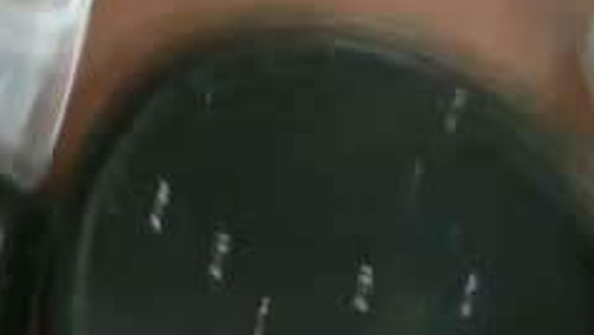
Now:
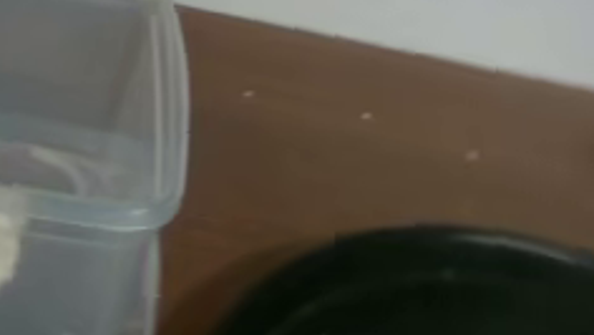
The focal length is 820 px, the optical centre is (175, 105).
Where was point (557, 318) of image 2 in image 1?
[407, 97]
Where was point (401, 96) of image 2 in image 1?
out of view
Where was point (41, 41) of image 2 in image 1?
out of view
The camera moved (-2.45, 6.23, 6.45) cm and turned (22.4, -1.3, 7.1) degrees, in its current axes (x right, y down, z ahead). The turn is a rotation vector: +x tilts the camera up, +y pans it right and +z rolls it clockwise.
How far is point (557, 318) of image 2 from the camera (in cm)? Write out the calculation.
Same point in image 1: (407, 97)
Lens distortion: small
Without the rotation = (407, 97) rotated by (-22.4, 1.3, -7.1) degrees = (462, 400)
Shift in x = 462 - 557 = -95 px
Pixels from centre = 462 - 175 = 287 px
Depth = (focal length × move right - pixels from centre × move ahead) / shift = (820 × (-2.45) - 287 × 6.45) / (-95) = (-2009 - 1851.15) / (-95) = -3860.15 / (-95) = 40.6 cm
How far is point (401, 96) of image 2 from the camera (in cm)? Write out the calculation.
Same point in image 1: out of view, so can't triangulate
Depth by eye ≈ 58.2 cm
